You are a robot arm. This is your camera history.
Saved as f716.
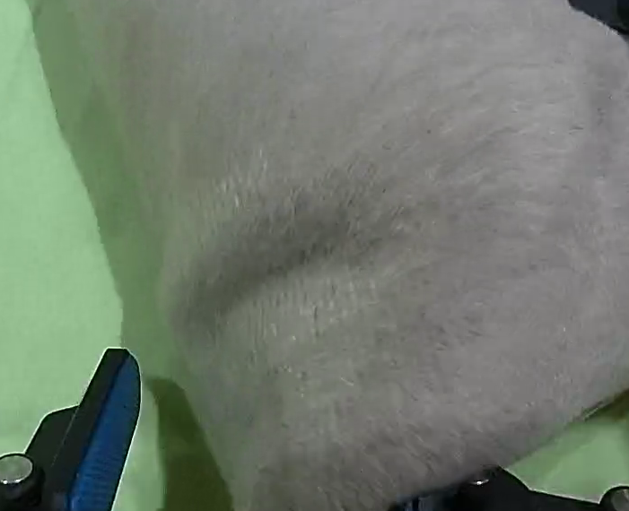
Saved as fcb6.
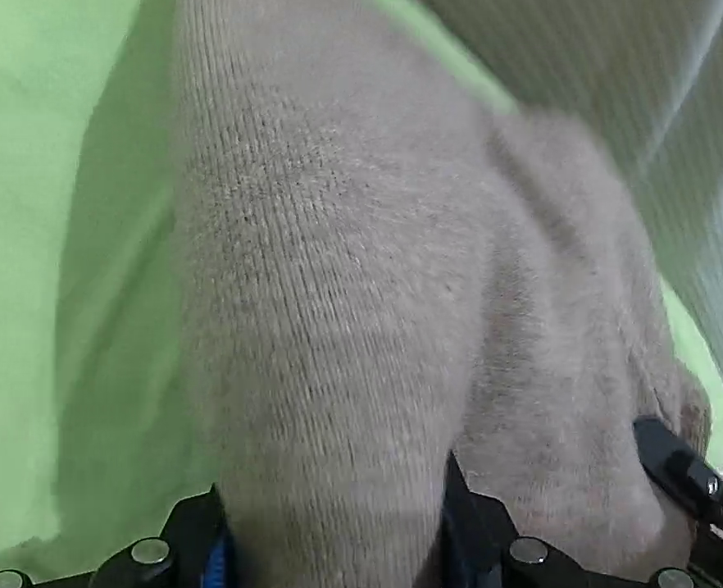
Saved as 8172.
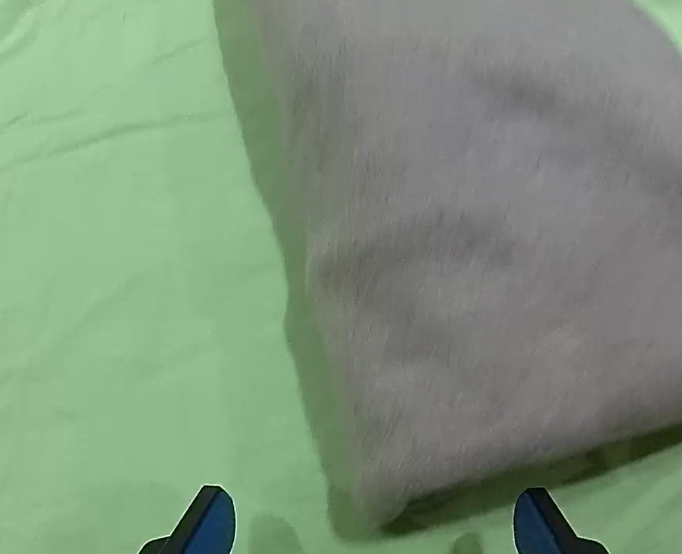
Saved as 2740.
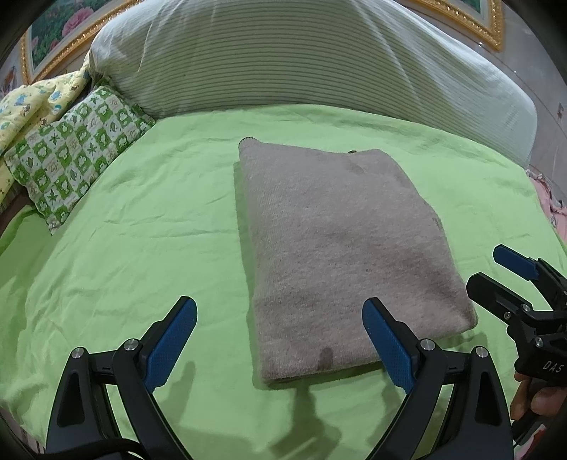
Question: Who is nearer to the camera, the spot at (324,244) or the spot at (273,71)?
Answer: the spot at (324,244)

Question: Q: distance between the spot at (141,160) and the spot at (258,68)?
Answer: 0.31 metres

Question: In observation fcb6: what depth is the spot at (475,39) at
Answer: 0.27 metres

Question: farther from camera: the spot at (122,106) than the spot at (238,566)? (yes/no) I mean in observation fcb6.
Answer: yes

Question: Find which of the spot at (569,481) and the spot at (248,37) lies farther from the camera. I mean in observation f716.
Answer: the spot at (569,481)

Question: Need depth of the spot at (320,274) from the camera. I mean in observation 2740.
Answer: 0.18 metres

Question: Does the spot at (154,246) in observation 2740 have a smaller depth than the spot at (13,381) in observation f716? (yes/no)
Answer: no

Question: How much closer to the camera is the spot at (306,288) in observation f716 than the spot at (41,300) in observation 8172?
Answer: 0.07 metres

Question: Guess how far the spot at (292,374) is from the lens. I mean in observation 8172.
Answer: 0.15 metres

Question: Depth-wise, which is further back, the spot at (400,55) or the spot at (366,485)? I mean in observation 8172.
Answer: the spot at (400,55)

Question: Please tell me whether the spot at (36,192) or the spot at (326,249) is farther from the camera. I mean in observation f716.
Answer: the spot at (36,192)

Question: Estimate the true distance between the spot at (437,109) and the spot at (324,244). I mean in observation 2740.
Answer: 0.50 metres

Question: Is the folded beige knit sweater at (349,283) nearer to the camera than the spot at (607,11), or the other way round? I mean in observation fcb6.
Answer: the folded beige knit sweater at (349,283)

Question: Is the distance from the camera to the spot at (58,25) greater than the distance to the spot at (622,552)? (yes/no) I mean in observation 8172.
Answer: yes

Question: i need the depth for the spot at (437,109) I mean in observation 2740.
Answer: 0.37 metres

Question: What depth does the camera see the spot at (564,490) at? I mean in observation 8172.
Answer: 0.13 metres

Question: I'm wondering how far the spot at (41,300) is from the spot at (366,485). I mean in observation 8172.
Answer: 0.14 metres

